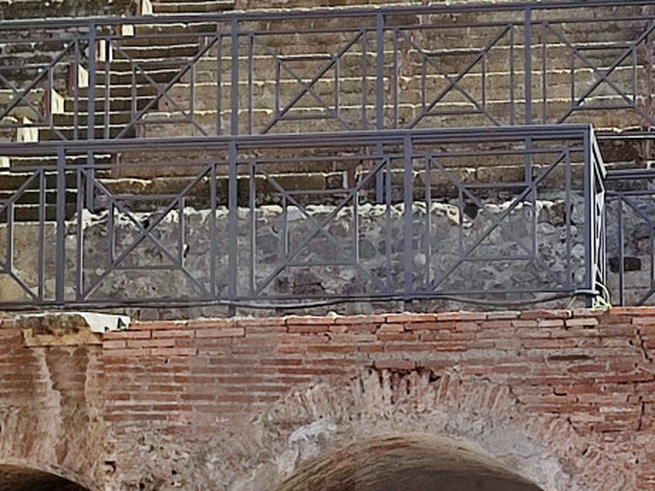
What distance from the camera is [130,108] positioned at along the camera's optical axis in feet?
48.5

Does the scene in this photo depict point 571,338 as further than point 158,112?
No

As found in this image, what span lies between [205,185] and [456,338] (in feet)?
15.0

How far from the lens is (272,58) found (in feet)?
50.4

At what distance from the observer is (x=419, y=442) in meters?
9.42

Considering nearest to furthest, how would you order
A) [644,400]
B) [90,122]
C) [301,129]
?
[644,400] → [90,122] → [301,129]

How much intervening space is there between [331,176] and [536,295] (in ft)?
11.3

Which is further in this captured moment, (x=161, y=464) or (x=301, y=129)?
(x=301, y=129)

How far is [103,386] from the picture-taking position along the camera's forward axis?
9.53 metres

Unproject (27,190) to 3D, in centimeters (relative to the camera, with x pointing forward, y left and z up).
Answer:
(1203, 196, 35)

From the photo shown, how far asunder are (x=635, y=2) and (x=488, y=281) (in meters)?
2.16

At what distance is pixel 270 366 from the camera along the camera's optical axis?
9.32 metres

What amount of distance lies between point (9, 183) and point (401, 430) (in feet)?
16.2

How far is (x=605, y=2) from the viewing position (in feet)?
40.2

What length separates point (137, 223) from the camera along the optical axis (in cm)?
1041

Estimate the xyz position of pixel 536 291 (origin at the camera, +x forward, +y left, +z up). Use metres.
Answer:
(9.62, -1.10, -0.24)

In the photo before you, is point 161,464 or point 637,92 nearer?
point 161,464

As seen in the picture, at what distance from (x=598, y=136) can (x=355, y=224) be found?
3.46 meters

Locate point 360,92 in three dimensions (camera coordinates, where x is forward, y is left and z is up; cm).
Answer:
(1470, -26, 122)

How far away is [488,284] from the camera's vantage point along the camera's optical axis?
12.0m

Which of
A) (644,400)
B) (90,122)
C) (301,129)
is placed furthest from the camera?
(301,129)

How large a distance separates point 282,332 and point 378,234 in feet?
9.40

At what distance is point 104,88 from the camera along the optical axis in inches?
586
